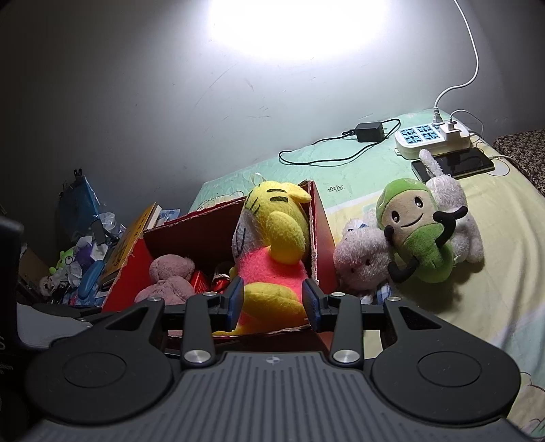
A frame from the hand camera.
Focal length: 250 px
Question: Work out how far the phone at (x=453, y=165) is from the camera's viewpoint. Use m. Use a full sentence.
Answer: Seen from the camera, the phone at (x=453, y=165) lies at a depth of 0.385 meters.

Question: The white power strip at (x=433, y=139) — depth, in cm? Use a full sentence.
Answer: Relative to the camera, the white power strip at (x=433, y=139) sits at a depth of 42.6 centimeters.

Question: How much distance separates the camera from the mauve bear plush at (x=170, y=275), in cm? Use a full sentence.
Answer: The range from the camera to the mauve bear plush at (x=170, y=275) is 33.6 centimeters.

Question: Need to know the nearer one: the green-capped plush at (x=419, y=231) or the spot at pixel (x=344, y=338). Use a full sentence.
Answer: Of the two, the green-capped plush at (x=419, y=231) and the spot at pixel (x=344, y=338), the one nearest the camera is the spot at pixel (x=344, y=338).

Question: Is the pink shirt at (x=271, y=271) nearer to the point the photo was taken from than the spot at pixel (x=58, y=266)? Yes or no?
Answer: Yes

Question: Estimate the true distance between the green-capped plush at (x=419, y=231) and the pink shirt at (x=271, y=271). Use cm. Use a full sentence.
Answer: The green-capped plush at (x=419, y=231) and the pink shirt at (x=271, y=271) are 16.1 centimeters apart.

